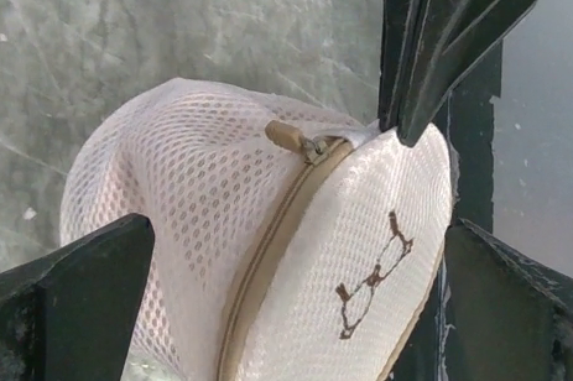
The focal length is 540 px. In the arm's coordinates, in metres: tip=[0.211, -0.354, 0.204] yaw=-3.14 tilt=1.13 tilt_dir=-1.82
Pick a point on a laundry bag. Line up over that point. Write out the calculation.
Laundry bag: pixel (295, 207)
Spot straight below the gripper: (259, 228)
Gap right in the picture ~ 0.010 m
Gap up in the picture ~ 0.007 m
Picture right, in the arm's axes = (cos(yaw), sin(yaw)) = (cos(-3.14), sin(-3.14)) = (-1.000, -0.002)
Picture up, in the arm's axes = (-sin(yaw), cos(yaw)) = (0.002, -1.000)
Move = gap right * picture right + gap up * picture up = 0.010 * (-1.000, -0.002) + 0.007 * (0.002, -1.000) = (-0.010, -0.007) m
Target = tip + move = (0.211, -0.354) + (-0.010, -0.007) = (0.201, -0.361) m
Distance to move = sqrt((-0.010)**2 + (-0.007)**2) = 0.012 m
Lined up already (within 0.02 m)? 0.012 < 0.02, so yes
